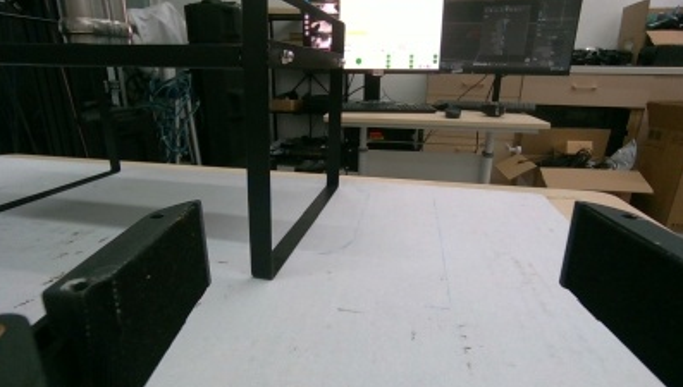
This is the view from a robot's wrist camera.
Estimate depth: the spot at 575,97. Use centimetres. about 211cm
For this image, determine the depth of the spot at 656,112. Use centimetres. about 190cm
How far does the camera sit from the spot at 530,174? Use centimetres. about 198cm
